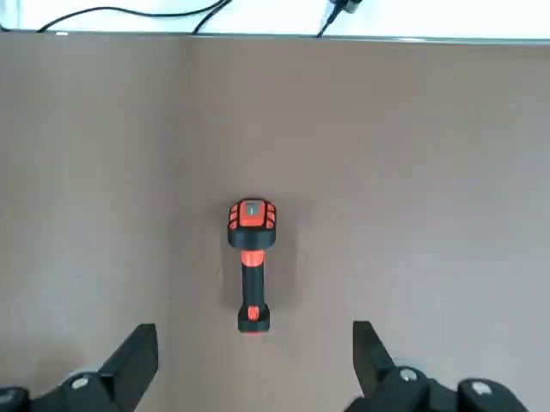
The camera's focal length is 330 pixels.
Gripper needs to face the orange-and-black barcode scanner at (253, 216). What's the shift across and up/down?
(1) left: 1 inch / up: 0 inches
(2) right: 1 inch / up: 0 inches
1
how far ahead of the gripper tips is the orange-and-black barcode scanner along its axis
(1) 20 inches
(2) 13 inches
2
